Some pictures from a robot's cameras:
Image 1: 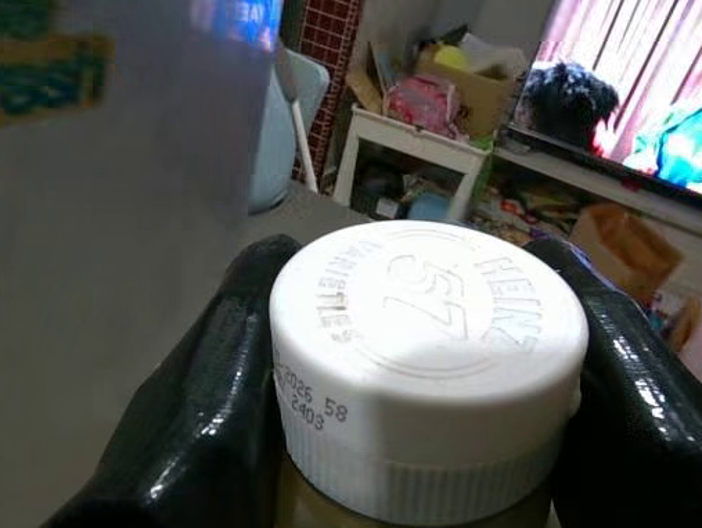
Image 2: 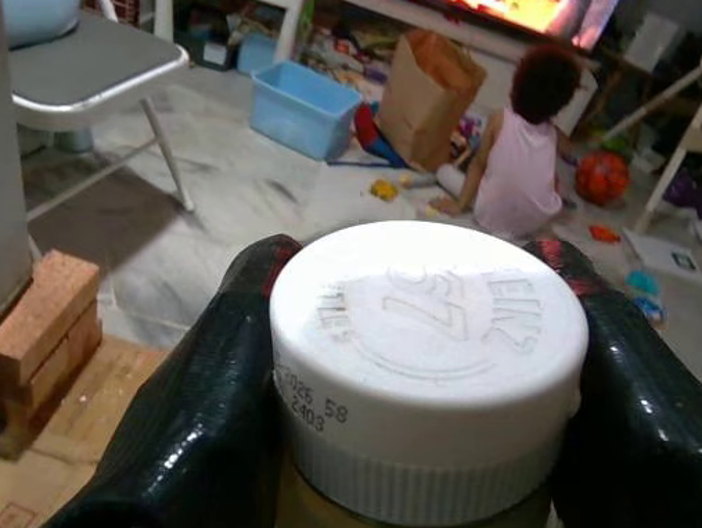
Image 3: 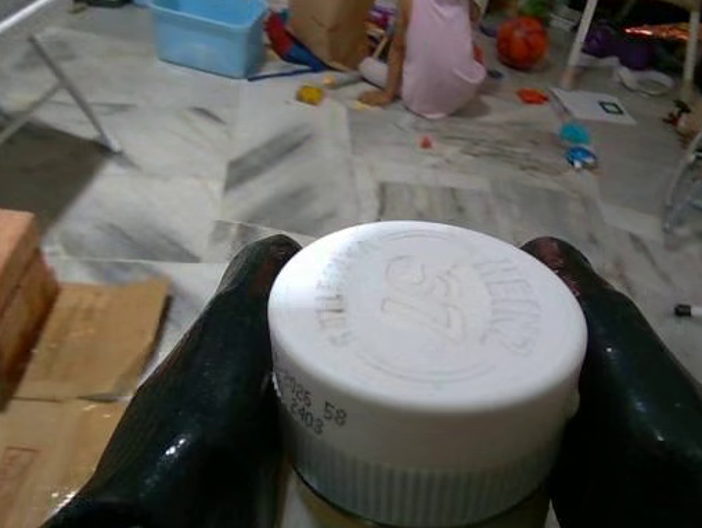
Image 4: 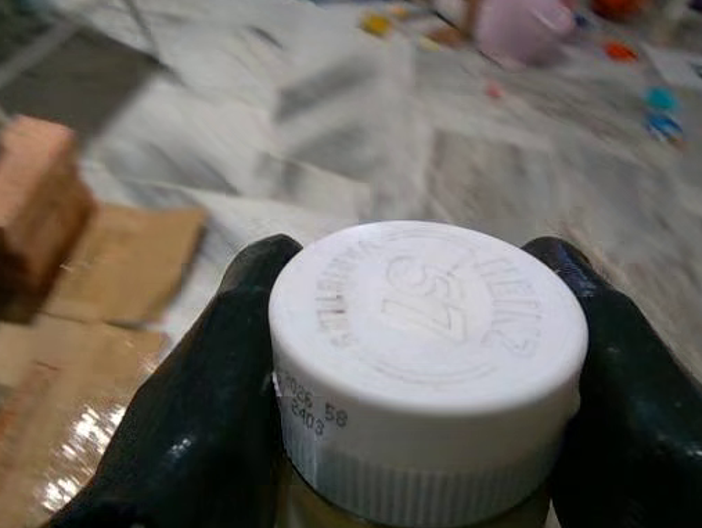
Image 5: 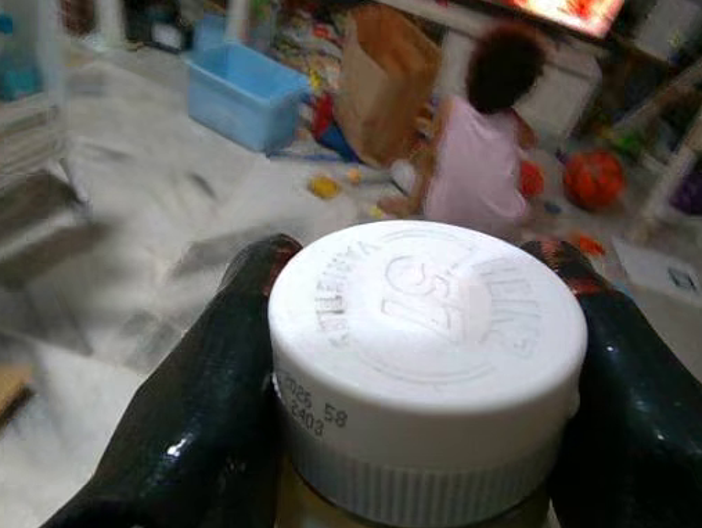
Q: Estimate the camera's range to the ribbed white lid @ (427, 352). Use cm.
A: 6.0cm
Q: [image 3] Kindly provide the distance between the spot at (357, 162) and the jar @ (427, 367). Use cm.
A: 137.6cm
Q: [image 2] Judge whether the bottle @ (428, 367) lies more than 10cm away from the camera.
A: No
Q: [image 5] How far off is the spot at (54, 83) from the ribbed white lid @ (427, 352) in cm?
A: 97.1cm
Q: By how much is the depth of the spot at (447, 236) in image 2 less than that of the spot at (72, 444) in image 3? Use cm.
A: 76.3cm
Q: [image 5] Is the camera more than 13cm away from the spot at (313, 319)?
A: No
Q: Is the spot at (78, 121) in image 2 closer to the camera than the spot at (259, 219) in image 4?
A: Yes
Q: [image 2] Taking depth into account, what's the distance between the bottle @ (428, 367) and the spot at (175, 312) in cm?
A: 110.3cm
